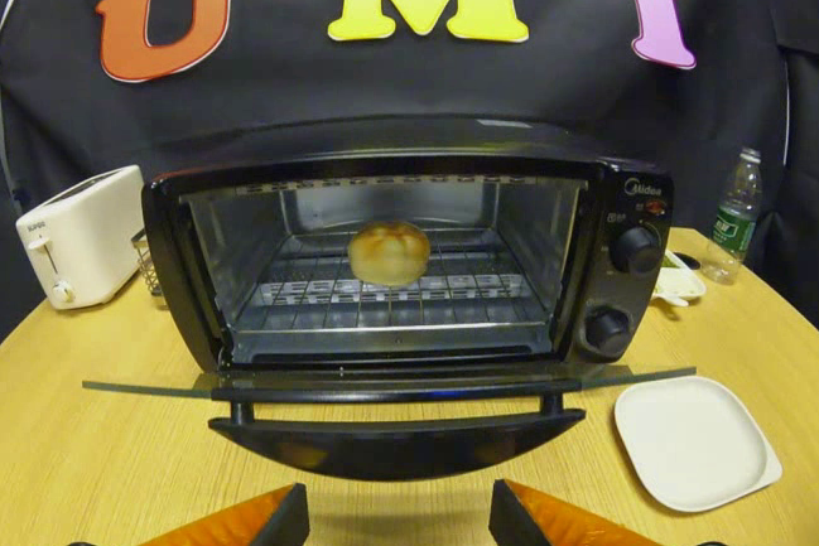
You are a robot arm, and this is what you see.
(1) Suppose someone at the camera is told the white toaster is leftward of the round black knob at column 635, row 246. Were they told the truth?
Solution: yes
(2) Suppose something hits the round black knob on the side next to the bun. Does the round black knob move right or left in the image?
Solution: right
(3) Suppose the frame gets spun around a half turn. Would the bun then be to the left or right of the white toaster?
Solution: left
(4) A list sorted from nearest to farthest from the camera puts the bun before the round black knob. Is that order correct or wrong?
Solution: wrong
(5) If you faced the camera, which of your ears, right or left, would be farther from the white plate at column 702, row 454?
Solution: right
